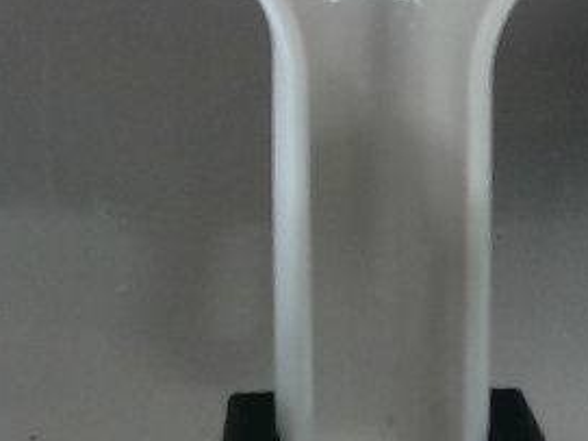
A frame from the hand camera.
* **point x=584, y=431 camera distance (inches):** 9.7
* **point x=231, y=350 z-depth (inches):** 9.1
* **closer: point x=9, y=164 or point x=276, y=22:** point x=276, y=22
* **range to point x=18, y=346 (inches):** 9.0
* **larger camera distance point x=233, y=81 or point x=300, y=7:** point x=233, y=81
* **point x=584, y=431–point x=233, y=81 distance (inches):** 4.7
